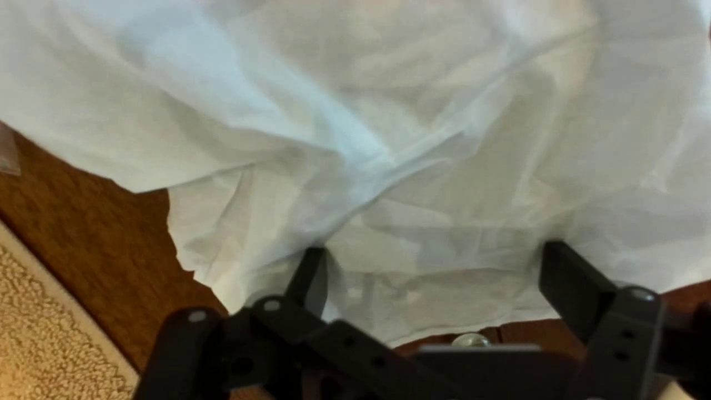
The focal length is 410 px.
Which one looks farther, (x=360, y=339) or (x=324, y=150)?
(x=324, y=150)

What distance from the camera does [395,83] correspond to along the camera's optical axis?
0.396 ft

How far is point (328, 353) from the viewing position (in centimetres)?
8.8

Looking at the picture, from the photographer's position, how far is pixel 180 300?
155 mm

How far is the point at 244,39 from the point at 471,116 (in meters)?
0.071

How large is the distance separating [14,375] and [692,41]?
0.254 m

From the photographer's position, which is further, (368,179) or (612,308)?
(368,179)

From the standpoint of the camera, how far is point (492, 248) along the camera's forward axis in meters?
0.150

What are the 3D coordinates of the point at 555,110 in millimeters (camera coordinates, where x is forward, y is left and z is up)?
(129, -62, 29)

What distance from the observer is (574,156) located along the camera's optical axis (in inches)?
5.30

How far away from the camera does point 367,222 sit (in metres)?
0.141

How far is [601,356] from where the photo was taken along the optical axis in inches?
3.31

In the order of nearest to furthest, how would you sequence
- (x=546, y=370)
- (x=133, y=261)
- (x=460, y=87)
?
1. (x=546, y=370)
2. (x=460, y=87)
3. (x=133, y=261)

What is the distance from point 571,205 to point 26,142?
0.585ft

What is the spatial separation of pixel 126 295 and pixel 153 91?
0.081 metres

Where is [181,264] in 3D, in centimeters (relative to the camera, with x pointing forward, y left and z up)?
(14.3, 6.2, -2.2)

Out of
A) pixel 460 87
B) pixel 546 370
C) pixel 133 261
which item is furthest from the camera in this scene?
pixel 133 261

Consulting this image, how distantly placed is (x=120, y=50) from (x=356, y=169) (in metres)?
0.070

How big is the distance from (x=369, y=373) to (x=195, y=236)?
0.084 metres

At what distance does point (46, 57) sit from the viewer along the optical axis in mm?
106

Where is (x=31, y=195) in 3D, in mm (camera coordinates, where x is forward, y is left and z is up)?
(133, 107, 2)

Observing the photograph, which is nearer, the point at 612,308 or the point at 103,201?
the point at 612,308

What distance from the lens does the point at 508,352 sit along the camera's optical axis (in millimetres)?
96
